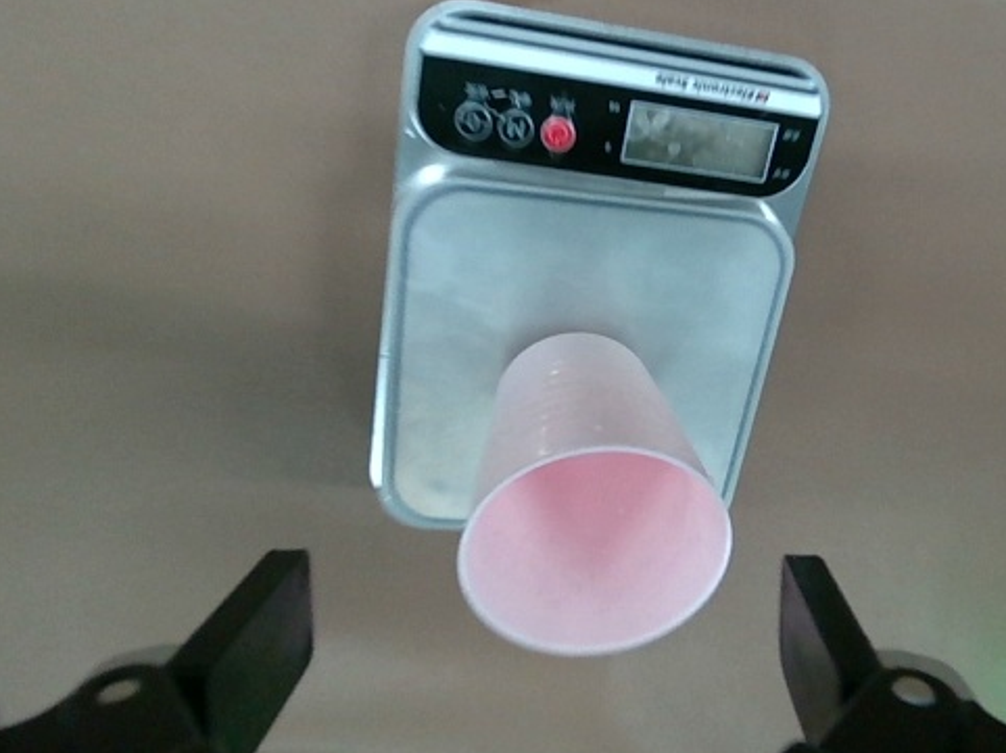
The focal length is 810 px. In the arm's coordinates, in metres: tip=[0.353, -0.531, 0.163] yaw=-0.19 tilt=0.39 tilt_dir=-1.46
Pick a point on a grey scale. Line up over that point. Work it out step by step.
Grey scale: at (589, 290)
Going straight down, the gripper lands at: (520, 275)
Gap right in the picture ≈ 0.024 m
Gap up in the picture ≈ -0.008 m
Picture right, in the arm's axes = (cos(yaw), sin(yaw)) = (cos(-0.19), sin(-0.19)) = (0.982, -0.189)
Picture up, in the arm's axes = (-sin(yaw), cos(yaw)) = (0.189, 0.982)
Move = gap right × picture right + gap up × picture up = 0.024 × (0.982, -0.189) + (-0.008) × (0.189, 0.982) = (0.022, -0.012) m
Goal = tip + move = (0.353, -0.531) + (0.022, -0.012) = (0.375, -0.543) m
Distance to move = √(0.022² + (-0.012)²) = 0.025 m
Lined up before the move (within 0.02 m)? 0.025 ≥ 0.02, so no
